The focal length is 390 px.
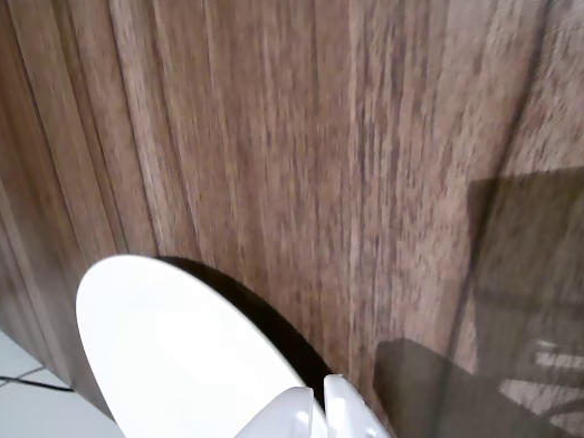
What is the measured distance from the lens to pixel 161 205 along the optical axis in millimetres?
157

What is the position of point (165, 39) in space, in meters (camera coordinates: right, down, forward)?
(-0.040, -0.057, 0.127)

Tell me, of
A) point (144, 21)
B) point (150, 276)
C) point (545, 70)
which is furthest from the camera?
point (150, 276)

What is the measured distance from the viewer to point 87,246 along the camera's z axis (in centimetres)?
20.8

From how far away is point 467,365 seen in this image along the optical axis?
101 millimetres

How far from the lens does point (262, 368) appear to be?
136 millimetres

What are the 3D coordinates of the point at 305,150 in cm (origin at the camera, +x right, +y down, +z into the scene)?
(0.4, -1.9, 11.0)

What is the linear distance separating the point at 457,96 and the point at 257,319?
100mm

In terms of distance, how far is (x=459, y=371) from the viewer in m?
0.103

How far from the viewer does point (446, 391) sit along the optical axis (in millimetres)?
107

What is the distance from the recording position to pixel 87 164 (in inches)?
7.08

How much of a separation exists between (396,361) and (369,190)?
52 mm

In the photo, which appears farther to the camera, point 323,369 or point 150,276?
point 150,276

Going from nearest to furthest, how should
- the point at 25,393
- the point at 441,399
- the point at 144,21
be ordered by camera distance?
1. the point at 441,399
2. the point at 144,21
3. the point at 25,393

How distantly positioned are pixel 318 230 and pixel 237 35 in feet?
0.194

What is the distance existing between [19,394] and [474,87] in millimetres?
415

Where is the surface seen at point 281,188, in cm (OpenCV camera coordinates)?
(-0.3, -0.9, 11.9)

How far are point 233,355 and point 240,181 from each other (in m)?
0.075

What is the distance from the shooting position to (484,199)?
87 millimetres

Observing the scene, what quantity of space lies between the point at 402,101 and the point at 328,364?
8.7cm

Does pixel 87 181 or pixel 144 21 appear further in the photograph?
pixel 87 181

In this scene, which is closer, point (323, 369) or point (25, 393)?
point (323, 369)

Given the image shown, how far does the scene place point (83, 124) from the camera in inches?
6.73
